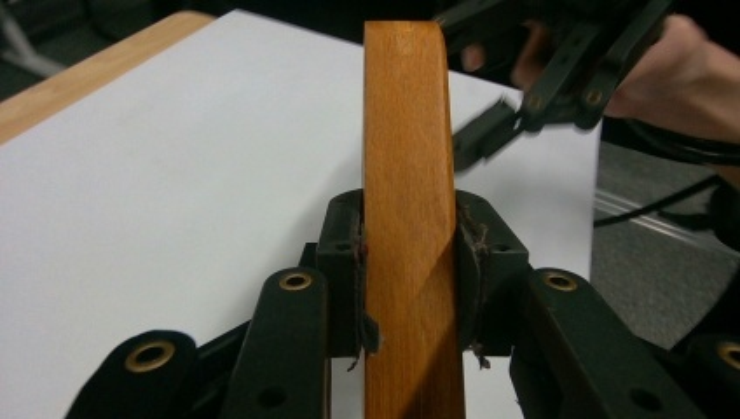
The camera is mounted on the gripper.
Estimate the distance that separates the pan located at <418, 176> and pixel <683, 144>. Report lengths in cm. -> pan not found
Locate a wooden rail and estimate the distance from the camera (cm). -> <411, 175>, 9.9 centimeters
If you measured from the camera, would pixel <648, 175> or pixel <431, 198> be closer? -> pixel <431, 198>
